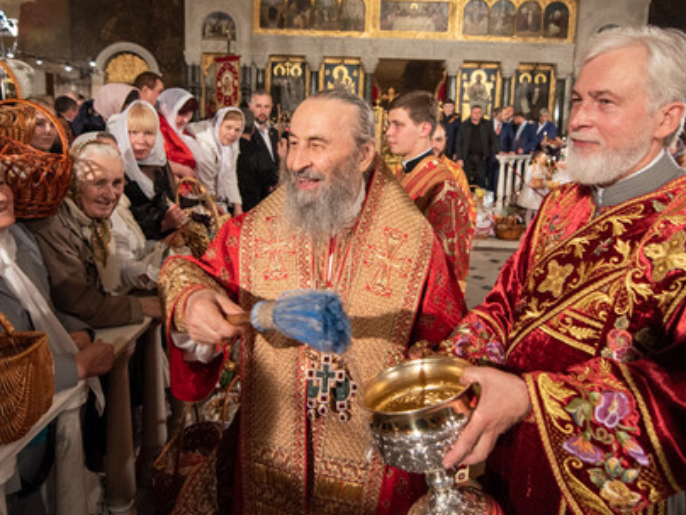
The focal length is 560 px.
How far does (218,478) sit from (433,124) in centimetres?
307

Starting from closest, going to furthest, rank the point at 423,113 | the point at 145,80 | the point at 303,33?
the point at 423,113 < the point at 145,80 < the point at 303,33

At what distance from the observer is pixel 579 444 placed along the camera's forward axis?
1.23 meters

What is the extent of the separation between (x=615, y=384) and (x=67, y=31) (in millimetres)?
22856

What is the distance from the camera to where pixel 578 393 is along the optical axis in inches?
48.7

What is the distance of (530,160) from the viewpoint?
529 inches

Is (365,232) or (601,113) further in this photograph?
(365,232)

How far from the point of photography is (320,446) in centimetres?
196

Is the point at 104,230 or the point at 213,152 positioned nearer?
the point at 104,230

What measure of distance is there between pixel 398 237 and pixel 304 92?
1712cm

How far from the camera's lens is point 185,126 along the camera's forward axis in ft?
22.9

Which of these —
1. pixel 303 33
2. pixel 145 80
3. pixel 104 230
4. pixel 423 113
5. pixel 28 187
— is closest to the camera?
pixel 28 187

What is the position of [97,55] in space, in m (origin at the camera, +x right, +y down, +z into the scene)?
(-8.84, -7.28, 19.84)

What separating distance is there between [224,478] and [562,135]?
1805 centimetres

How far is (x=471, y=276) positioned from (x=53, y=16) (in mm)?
18312

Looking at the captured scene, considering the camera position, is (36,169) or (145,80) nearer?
(36,169)

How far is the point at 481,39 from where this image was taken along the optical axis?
17.8m

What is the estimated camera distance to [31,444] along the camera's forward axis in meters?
2.30

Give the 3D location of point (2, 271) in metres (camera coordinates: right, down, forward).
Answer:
(-1.39, 0.06, 2.24)

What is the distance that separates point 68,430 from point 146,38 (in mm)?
20818

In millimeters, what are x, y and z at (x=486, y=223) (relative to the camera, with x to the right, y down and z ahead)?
(3255, -770, 12694)

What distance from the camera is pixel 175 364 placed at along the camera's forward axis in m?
2.06

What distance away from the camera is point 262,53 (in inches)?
701
